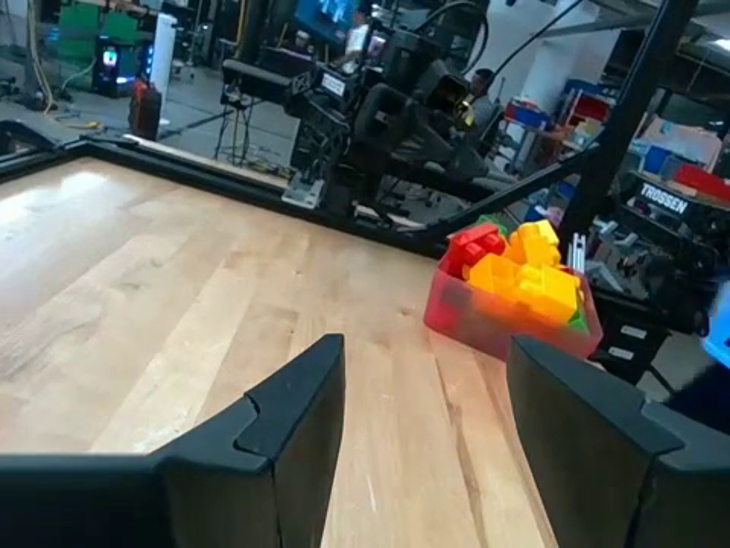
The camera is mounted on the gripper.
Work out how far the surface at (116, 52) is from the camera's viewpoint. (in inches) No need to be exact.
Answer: 183in
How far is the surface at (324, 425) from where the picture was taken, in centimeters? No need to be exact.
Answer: 8cm
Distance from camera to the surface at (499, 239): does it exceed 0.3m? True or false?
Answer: true
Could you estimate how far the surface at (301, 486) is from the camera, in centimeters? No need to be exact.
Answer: 7cm
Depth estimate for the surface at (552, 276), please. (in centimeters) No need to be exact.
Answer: 52cm
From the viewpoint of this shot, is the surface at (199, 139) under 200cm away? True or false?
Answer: false
